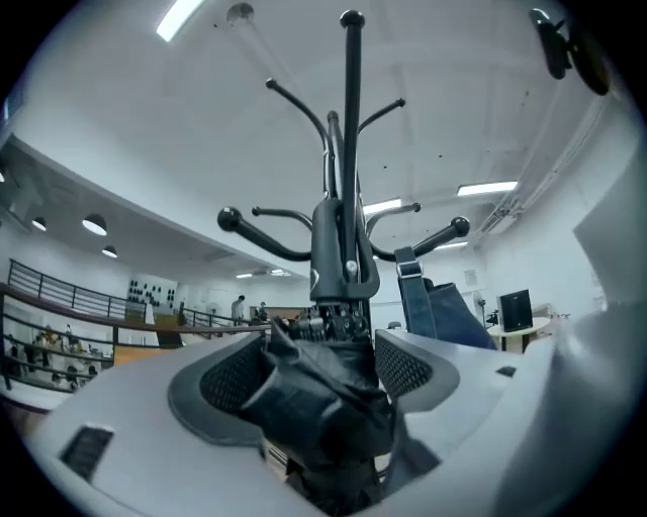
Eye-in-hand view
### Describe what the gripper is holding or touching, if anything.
Apparently a crumpled black fabric item

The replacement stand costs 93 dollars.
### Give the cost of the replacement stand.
93 dollars

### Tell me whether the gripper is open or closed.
The gripper is open, with its two pads apart.

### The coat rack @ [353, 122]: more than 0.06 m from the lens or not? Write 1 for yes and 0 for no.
1

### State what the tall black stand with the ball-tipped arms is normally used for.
It is normally used for hanging up coats, bags and similar items.

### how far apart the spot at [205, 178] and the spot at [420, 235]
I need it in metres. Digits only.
5.84

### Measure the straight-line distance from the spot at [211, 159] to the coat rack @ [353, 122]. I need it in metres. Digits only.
2.89

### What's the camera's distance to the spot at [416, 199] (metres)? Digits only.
3.27

